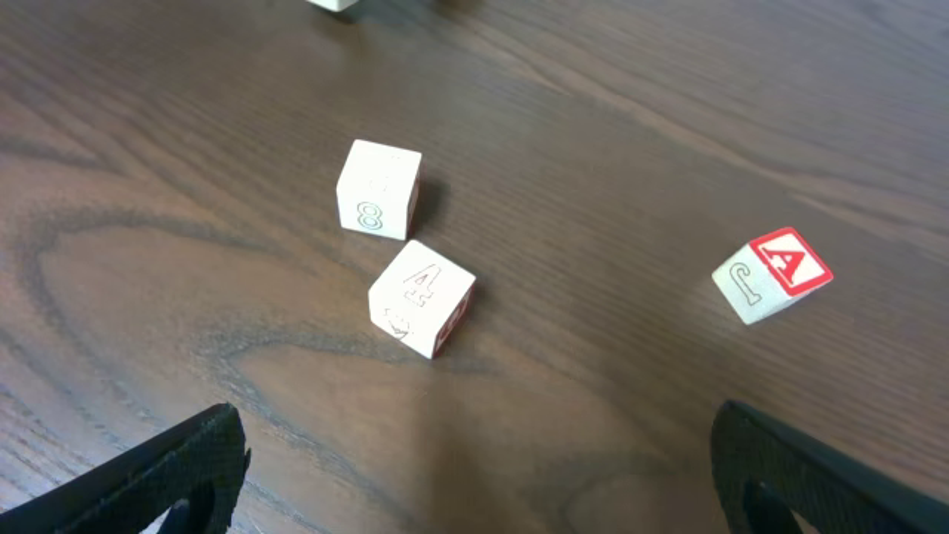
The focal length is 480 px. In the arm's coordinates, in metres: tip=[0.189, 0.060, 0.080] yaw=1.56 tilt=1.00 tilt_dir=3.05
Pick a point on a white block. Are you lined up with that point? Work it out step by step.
White block: pixel (420, 294)
Going straight down, the gripper lands at: (435, 497)
Offset right in the image ≈ -0.011 m
Offset up in the image ≈ 0.063 m
Image right, in the arm's axes = (cos(yaw), sin(yaw)) = (cos(1.56), sin(1.56)) = (0.011, 1.000)
Image up, in the arm's axes = (-sin(yaw), cos(yaw)) = (-1.000, 0.011)
Move = offset right * image right + offset up * image up = -0.011 * (0.011, 1.000) + 0.063 * (-1.000, 0.011) = (-0.063, -0.010) m
New position = tip + move = (0.189, 0.060) + (-0.063, -0.010) = (0.126, 0.050) m
Length of the move = sqrt((-0.063)^2 + (-0.010)^2) = 0.064 m
Lined up (within 0.02 m)? 0.064 >= 0.02, so no
